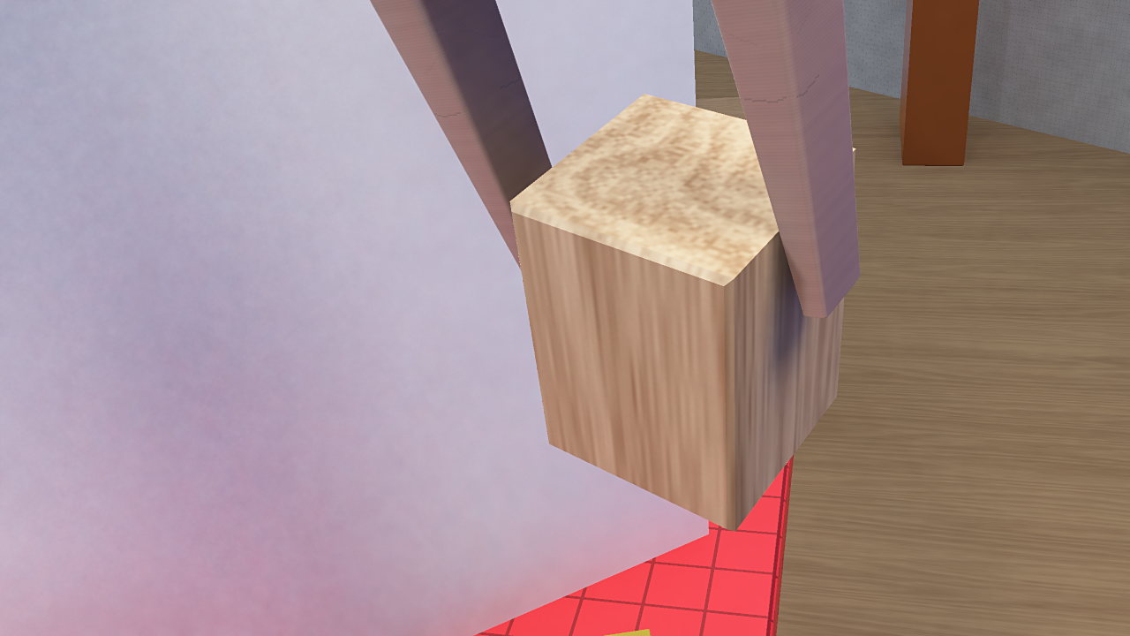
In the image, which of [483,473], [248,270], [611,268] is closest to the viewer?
[611,268]

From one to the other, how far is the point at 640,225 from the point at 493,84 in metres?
0.047

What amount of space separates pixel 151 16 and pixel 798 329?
19.3 centimetres

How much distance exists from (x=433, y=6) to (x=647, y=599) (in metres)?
0.301

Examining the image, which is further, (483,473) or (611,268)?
(483,473)

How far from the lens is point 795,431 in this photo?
0.706ft

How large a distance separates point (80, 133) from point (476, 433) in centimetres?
16.5

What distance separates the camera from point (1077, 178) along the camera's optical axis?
2.648m

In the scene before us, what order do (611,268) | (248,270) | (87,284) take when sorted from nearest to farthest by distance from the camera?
(611,268), (87,284), (248,270)

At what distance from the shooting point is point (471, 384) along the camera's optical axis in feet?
1.254

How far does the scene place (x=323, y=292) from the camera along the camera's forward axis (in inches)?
13.49

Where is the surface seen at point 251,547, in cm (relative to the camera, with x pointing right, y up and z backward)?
(-10.5, -7.6, -36.7)

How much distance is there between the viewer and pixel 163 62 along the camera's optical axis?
0.966 ft

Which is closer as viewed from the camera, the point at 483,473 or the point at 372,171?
the point at 372,171

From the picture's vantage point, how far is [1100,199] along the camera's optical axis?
8.321 feet

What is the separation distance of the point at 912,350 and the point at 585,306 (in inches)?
76.81

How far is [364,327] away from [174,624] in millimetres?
118

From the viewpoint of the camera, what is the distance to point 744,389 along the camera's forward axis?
18.6cm

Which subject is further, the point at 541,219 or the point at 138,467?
the point at 138,467

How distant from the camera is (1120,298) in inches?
84.05

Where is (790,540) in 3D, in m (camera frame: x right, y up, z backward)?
(0.329, -0.324, -1.607)

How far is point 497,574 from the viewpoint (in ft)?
1.388

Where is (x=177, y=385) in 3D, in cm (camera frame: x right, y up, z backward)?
(-11.7, -2.0, -33.2)
